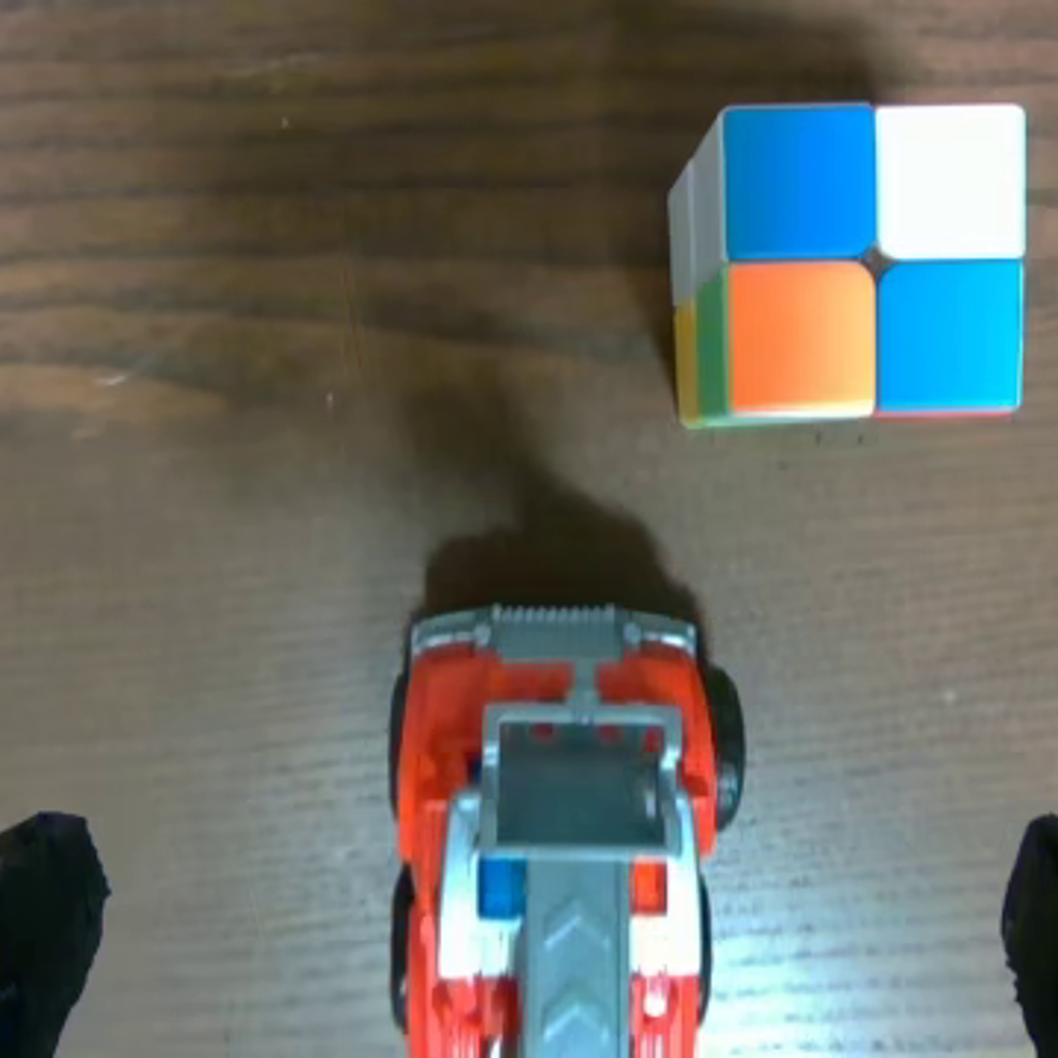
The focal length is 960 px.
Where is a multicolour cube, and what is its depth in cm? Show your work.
Position in the image: (844, 204)
Edges: (844, 103), (855, 414)
Apparent size = √((855 - 844)² + (414 - 103)²) = 311 px
True size ≈ 5.0 cm
Depth = focal length × true size / apparent size = 960 × 5.0 / 311 = 15.4 cm
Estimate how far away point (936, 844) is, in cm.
21.3
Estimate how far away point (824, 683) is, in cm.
20.9
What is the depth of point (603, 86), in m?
0.198
